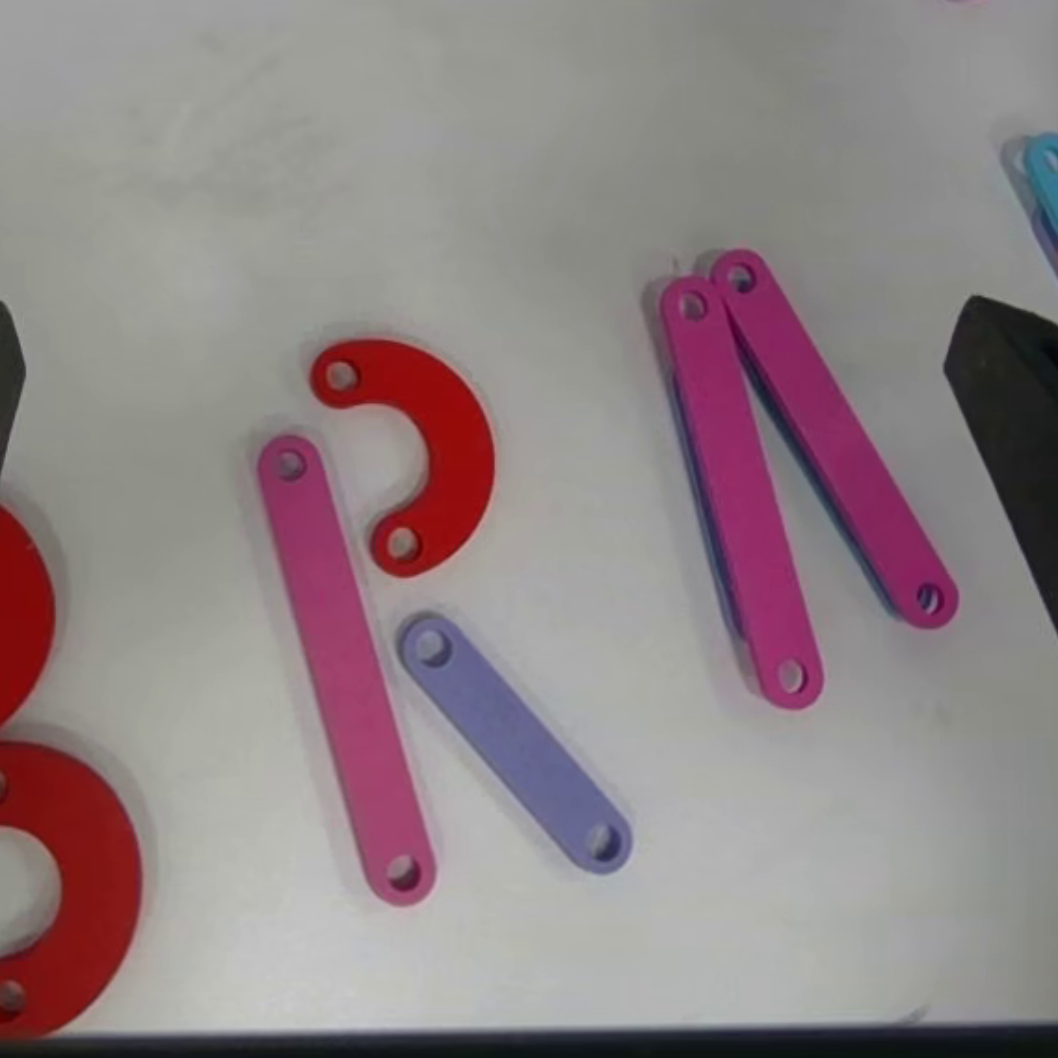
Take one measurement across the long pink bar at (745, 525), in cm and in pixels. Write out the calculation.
Actual size ≈ 12.9 cm
Opposite edges: (680, 280), (794, 707)
Apparent size = √((794 − 680)² + (707 − 280)²) = 442 px
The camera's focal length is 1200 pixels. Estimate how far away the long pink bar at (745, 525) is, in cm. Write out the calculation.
Distance from the camera = focal length × actual size / apparent size = 1200 × 12.9 / 442 = 35.0 cm
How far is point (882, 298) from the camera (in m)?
0.390
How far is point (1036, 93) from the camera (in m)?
0.421
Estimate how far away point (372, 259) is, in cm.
35.5
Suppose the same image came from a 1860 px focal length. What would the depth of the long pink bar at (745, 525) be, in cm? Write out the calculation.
Distance from the camera = focal length × actual size / apparent size = 1860 × 12.9 / 442 = 54.3 cm
